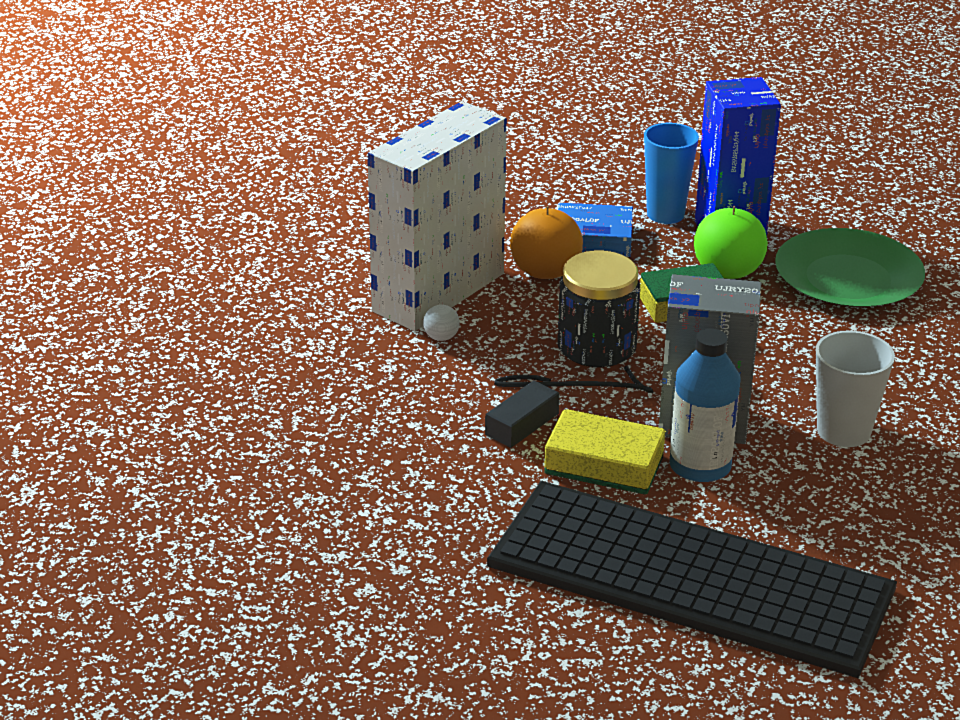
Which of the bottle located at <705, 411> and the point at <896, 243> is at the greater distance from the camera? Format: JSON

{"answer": "point at <896, 243>"}

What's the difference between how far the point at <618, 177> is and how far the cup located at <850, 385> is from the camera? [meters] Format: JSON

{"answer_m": 0.52}

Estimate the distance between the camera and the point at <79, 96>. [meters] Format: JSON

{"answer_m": 2.62}

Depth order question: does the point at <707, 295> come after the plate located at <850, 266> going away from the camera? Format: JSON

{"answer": false}

